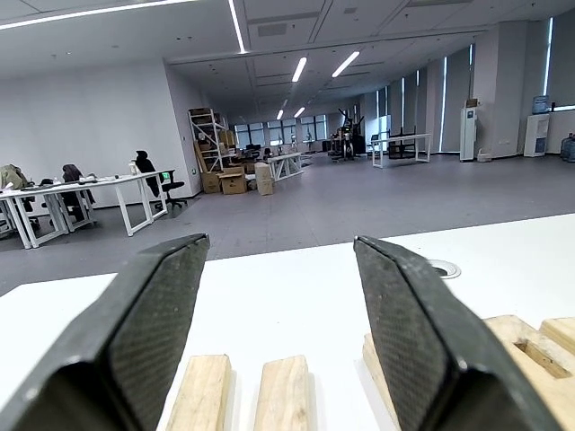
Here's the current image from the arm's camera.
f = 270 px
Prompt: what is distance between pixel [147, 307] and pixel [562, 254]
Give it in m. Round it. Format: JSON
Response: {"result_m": 0.53}

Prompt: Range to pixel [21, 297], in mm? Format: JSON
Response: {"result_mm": 433}

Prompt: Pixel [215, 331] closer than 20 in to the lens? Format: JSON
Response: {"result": true}

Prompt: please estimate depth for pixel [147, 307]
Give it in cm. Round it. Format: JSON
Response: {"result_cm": 6}

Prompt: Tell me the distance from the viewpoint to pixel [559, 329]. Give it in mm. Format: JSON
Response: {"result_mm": 222}

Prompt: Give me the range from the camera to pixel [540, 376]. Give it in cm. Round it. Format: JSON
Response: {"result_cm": 18}

